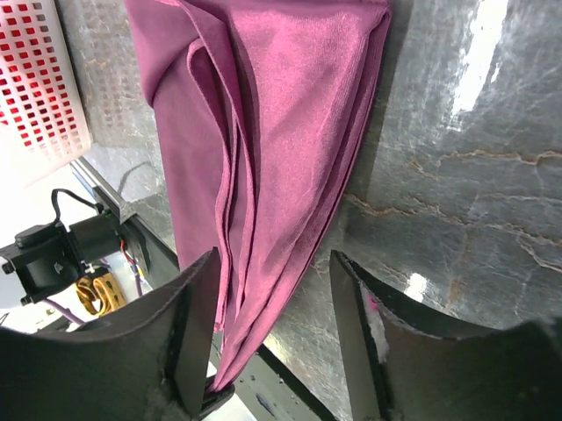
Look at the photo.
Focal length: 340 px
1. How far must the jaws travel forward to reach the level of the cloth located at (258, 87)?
about 0.059 meters
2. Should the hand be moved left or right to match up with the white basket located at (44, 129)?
left
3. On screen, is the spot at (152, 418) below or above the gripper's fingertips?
below
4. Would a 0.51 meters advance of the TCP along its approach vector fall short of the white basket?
no
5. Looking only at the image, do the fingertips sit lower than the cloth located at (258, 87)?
yes
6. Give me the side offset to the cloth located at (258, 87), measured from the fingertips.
0.007 meters left
